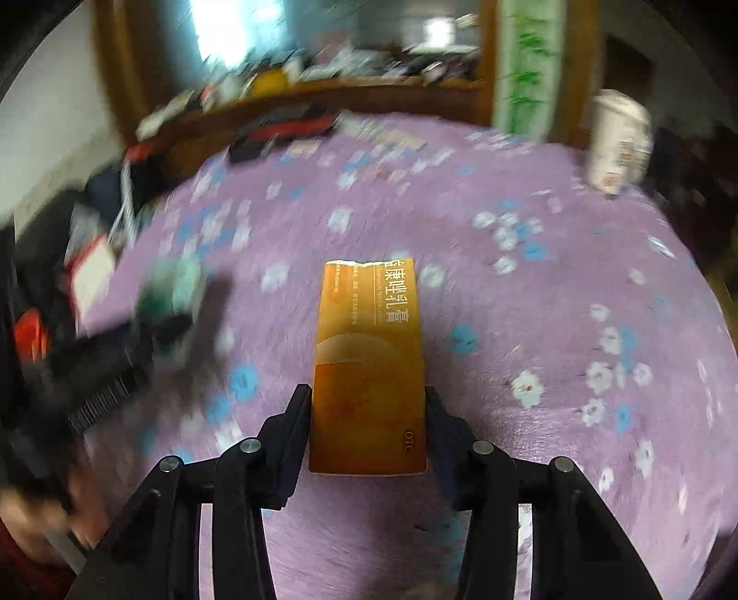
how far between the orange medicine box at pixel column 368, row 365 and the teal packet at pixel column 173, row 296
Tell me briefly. Straight line: 14 centimeters.
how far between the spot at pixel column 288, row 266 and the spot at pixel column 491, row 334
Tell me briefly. Straight line: 17 centimeters.
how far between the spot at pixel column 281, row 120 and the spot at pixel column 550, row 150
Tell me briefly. Straight line: 52 centimeters.
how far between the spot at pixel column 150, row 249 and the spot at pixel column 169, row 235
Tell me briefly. Straight line: 3 centimeters.
